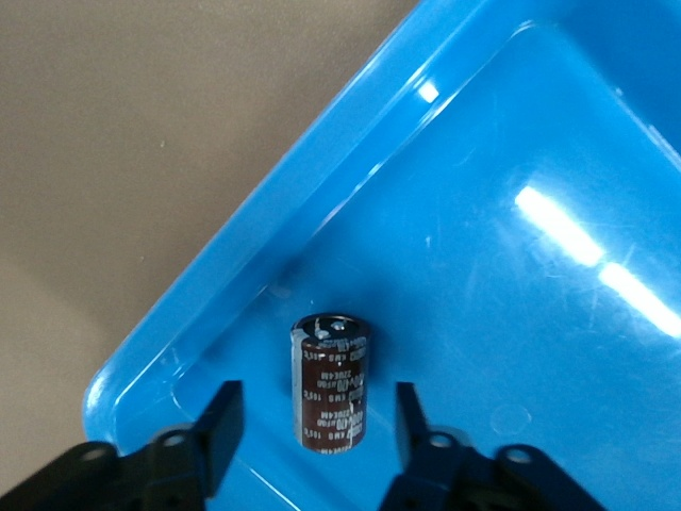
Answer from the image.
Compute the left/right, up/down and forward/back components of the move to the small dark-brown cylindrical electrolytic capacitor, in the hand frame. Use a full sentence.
The gripper-frame move from the fingertips to the small dark-brown cylindrical electrolytic capacitor is 0.6 cm right, 2.2 cm up and 1.9 cm back.
